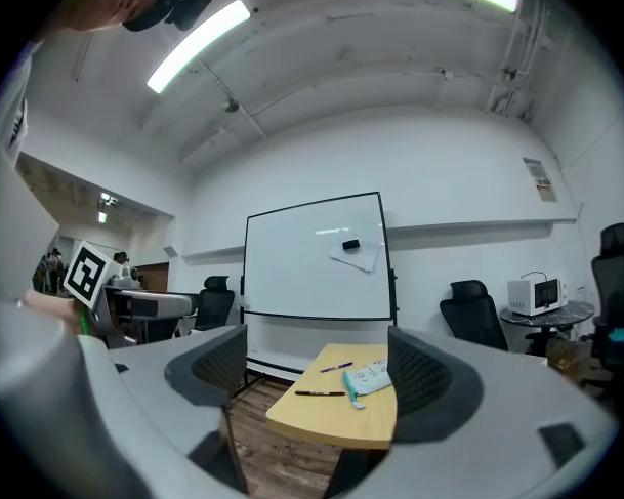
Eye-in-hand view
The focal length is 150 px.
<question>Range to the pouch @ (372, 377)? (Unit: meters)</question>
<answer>Roughly 0.367 meters</answer>
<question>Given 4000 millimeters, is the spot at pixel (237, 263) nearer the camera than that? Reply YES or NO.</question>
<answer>YES</answer>
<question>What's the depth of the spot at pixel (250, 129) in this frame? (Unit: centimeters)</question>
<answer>Roughly 171.2 centimeters</answer>
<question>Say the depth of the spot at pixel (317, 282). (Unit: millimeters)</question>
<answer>Roughly 1063 millimeters</answer>
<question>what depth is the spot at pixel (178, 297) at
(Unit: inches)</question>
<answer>Roughly 5.8 inches</answer>
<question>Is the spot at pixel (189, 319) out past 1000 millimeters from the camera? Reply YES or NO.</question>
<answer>YES</answer>
